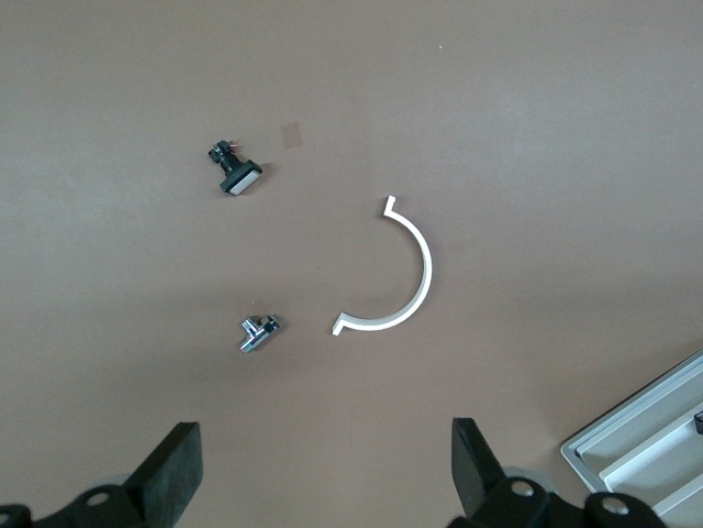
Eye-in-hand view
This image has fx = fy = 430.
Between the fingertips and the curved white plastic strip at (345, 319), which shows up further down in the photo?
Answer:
The fingertips
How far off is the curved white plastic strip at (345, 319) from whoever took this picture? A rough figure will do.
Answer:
Around 560 mm
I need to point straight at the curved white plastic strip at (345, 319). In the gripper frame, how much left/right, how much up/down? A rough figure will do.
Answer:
Left: 3 mm and down: 39 mm
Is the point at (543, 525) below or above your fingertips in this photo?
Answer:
Below
